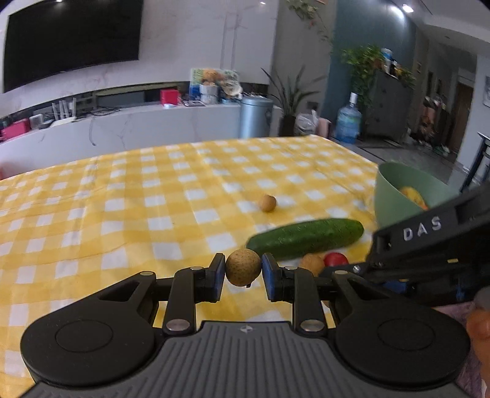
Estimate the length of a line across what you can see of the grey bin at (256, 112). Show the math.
True size ≈ 22.7 cm
Opposite edges: (240, 116), (271, 118)
Apparent size = sqrt((271 - 240)^2 + (118 - 116)^2) = 31 px
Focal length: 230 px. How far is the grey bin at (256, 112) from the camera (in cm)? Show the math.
Distance = focal length * true size / apparent size = 230 * 22.7 / 31 = 168.4 cm
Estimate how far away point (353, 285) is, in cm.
8.6
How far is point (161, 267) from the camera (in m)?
0.212
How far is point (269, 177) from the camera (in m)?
0.411
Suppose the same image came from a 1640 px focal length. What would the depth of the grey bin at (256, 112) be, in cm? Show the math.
Distance = focal length * true size / apparent size = 1640 * 22.7 / 31 = 1200.9 cm
